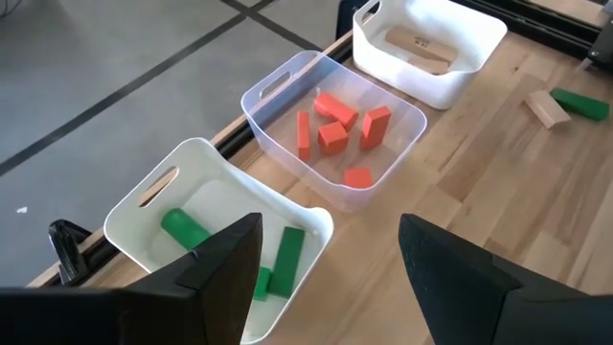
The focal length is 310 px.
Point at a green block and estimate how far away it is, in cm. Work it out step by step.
Pixel: (292, 240)
Opposite edges: (278, 295), (295, 228)
Size in the image = √((295 - 278)² + (295 - 228)²) = 69 px
Physical size ≈ 7.4 cm
Depth = focal length × physical size / size in the image = 310 × 7.4 / 69 = 33.2 cm
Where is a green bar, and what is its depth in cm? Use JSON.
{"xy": [179, 224], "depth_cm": 35.3}
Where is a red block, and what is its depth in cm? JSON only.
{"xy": [377, 116], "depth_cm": 38.5}
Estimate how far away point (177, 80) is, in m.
1.776
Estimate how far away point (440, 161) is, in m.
0.426
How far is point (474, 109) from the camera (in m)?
0.473
